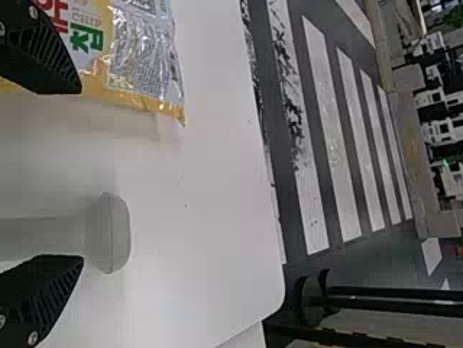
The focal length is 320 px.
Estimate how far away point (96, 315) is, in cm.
29.4
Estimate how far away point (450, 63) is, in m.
7.75
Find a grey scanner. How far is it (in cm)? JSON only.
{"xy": [109, 234], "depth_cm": 24.8}
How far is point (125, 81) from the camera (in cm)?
30.6
